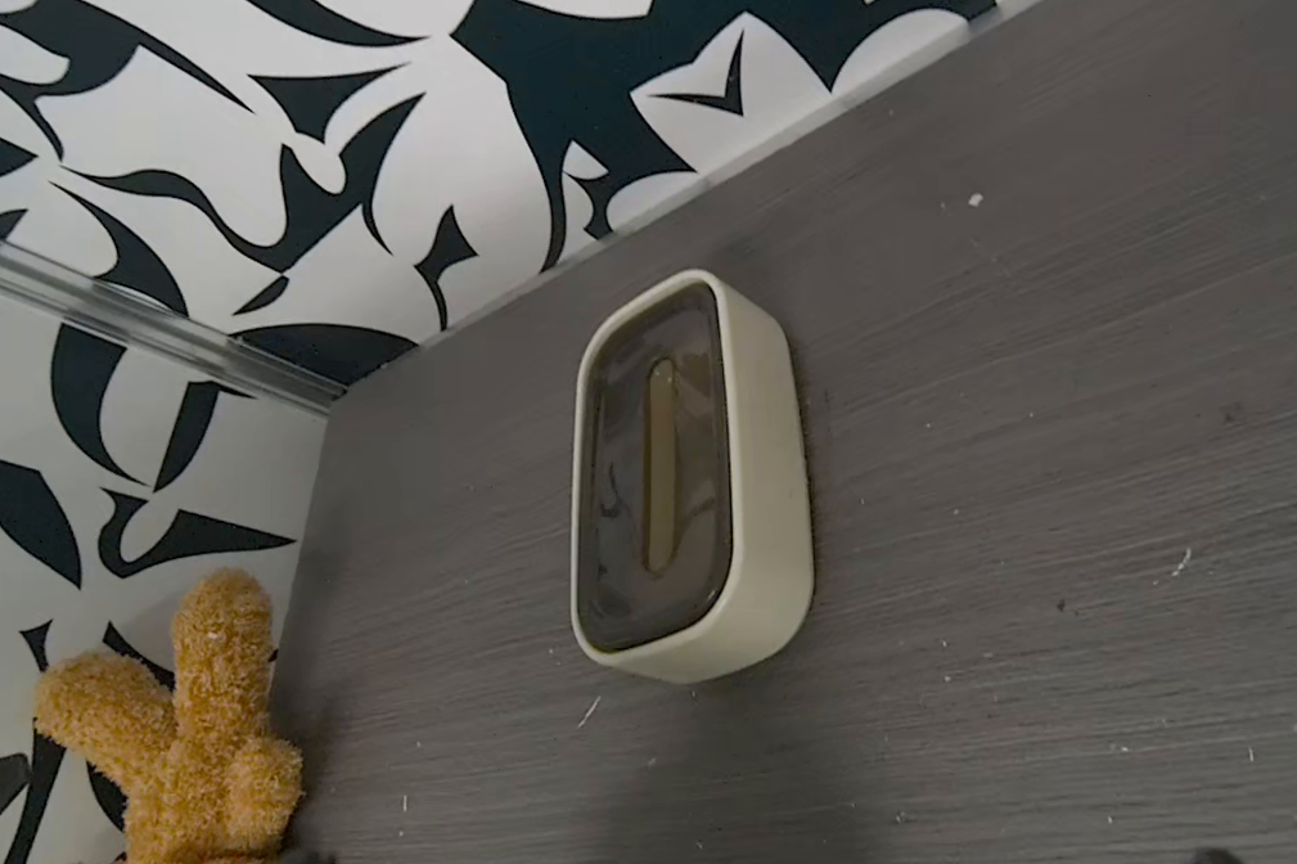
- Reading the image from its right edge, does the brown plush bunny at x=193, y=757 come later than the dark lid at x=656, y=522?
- yes
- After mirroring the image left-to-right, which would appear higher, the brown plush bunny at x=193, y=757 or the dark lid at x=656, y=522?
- the dark lid
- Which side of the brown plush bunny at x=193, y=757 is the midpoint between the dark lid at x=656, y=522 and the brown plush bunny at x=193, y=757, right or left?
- right
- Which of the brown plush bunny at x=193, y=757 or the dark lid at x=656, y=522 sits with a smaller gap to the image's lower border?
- the brown plush bunny
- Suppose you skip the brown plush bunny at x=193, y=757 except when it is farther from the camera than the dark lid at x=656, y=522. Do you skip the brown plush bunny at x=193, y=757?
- no
